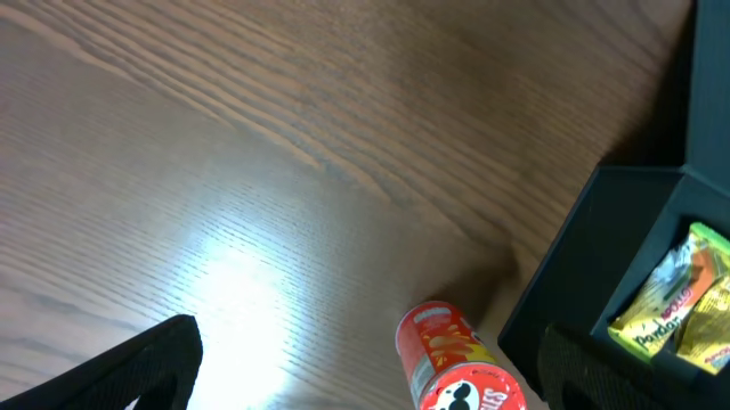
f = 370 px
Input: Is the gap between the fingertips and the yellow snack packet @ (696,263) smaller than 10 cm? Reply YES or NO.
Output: NO
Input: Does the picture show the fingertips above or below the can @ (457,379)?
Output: Above
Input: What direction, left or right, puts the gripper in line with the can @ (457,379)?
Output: Right
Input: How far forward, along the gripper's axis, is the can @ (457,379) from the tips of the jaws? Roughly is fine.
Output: 3 in
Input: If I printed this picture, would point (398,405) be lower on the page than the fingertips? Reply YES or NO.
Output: YES
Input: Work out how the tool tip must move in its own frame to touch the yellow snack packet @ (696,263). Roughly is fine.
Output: 11 in right; 4 in down; 7 in forward
